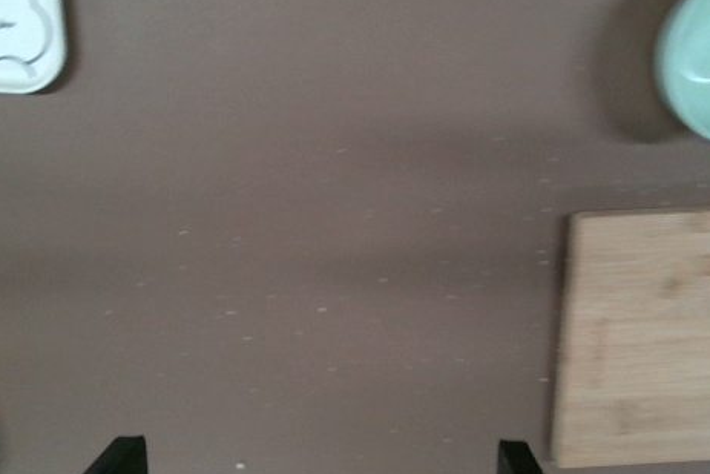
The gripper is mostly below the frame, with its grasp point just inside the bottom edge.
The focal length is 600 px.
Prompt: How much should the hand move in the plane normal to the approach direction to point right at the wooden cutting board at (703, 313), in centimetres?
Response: right 28.9 centimetres; down 3.8 centimetres

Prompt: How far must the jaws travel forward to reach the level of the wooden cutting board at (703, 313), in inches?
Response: 12.3 inches

